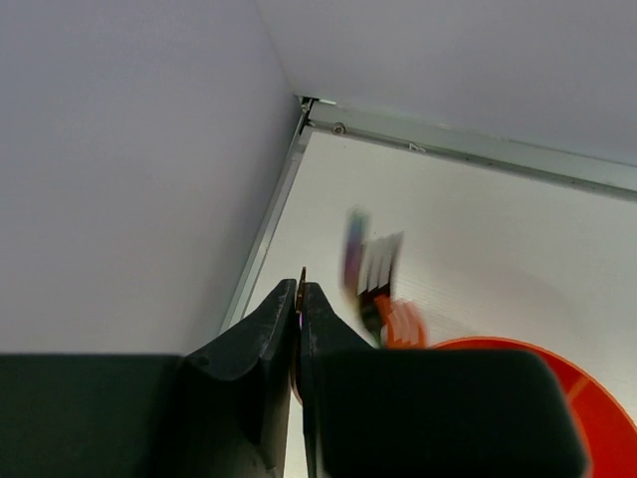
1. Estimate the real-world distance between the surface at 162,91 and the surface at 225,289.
~19.7 cm
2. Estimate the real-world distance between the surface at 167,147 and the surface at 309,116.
~17.9 cm
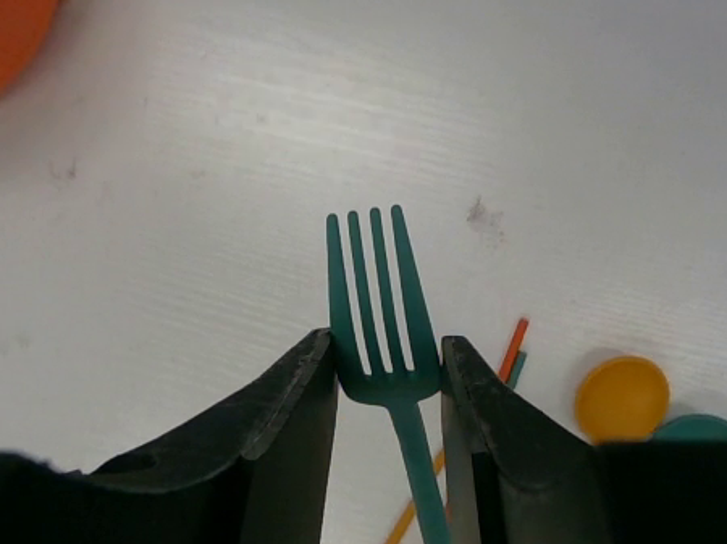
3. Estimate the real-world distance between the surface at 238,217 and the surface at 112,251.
~6.1 cm
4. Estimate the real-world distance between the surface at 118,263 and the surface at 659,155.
~25.4 cm
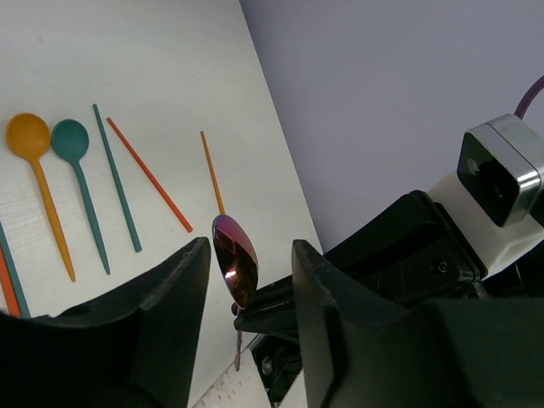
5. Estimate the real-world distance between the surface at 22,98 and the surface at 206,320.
~35.2 cm
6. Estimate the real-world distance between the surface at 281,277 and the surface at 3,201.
~46.9 cm
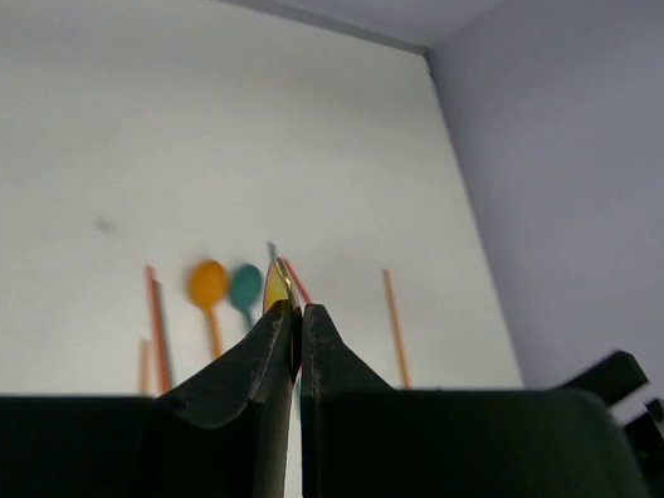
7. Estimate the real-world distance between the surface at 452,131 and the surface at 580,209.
~25.7 cm
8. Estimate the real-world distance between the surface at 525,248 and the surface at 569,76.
~27.5 cm
